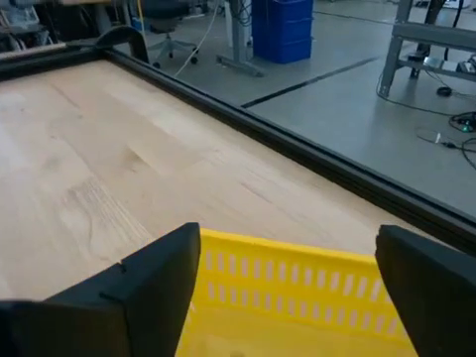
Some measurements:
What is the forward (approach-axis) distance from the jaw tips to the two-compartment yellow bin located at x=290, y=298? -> Roughly 1.8 inches
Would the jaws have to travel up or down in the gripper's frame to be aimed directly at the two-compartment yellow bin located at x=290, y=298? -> Down
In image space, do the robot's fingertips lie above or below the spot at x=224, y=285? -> Above
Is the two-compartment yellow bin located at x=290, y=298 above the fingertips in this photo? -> No
